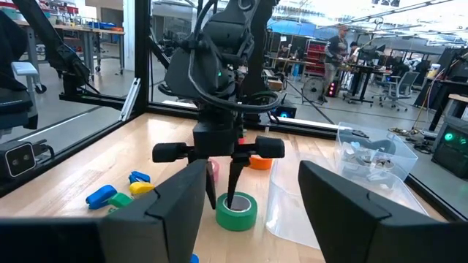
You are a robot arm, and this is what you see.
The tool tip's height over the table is nineteen centimetres.
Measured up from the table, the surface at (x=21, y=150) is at five centimetres.
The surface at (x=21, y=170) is two centimetres above the table.
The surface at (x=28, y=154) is four centimetres above the table.
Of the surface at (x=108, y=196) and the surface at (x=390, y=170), the surface at (x=390, y=170) is higher.
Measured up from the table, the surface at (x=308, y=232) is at zero centimetres.
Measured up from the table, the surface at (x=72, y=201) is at zero centimetres.
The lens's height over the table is twenty-five centimetres.
